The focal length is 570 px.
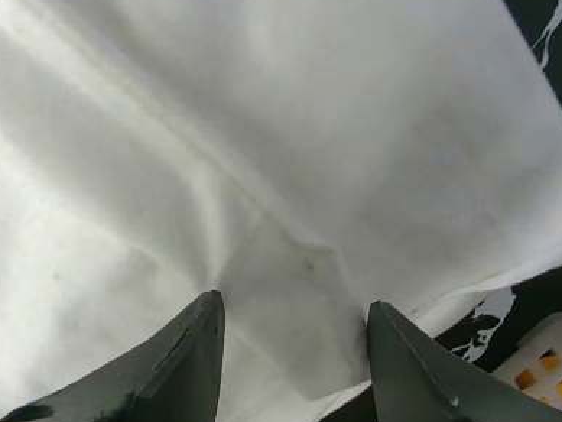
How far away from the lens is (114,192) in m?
0.140

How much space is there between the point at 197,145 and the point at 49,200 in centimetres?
4.0

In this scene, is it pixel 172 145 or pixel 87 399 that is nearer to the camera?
pixel 87 399

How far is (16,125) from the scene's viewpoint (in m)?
0.131

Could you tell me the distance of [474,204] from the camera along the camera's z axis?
157 millimetres

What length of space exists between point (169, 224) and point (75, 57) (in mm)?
45

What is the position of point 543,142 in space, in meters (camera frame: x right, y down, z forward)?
(0.071, -0.019, 0.152)

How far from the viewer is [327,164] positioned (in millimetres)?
148

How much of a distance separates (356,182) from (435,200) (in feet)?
0.078

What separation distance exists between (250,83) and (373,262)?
63 mm

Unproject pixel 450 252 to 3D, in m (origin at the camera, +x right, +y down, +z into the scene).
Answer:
(0.049, 0.012, 0.163)

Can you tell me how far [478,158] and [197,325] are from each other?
88 millimetres

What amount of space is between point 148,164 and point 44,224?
3.3 cm

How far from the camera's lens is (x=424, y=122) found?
148 millimetres

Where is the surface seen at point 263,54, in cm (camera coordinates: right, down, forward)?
(-0.4, -3.6, 13.3)

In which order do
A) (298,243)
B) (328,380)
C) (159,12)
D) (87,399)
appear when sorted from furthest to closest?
(328,380)
(298,243)
(159,12)
(87,399)

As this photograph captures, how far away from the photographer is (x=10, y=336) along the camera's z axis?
0.162 m

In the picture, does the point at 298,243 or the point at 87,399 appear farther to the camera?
the point at 298,243

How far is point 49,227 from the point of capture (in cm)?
14.6

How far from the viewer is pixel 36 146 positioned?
0.439 feet

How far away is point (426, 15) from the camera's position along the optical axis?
13.5 cm

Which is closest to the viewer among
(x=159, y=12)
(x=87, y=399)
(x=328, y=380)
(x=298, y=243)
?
(x=87, y=399)
